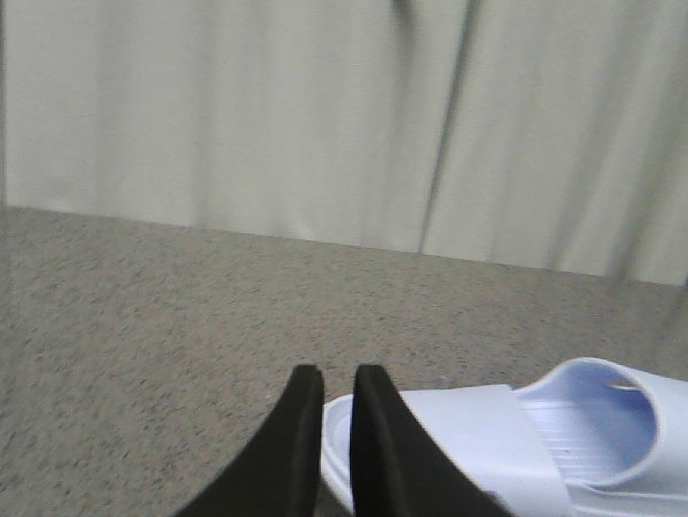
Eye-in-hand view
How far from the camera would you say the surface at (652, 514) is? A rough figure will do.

29 cm

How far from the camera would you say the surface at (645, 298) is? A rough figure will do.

70 cm

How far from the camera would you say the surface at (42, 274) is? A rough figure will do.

46 cm

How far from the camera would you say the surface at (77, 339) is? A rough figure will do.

39 cm

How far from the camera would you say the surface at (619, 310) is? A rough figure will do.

65 cm

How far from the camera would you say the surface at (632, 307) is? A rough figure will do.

67 cm

